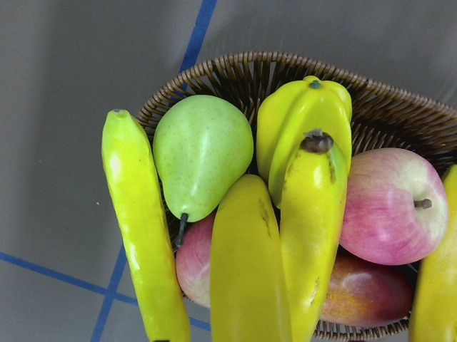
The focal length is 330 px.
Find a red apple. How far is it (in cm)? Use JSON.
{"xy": [395, 215], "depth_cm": 20.6}
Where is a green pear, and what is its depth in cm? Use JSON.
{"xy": [203, 142], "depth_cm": 21.3}
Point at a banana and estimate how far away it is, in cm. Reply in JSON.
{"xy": [315, 185], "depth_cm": 17.6}
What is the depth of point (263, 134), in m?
0.23
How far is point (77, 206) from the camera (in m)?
0.32
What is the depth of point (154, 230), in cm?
23.8
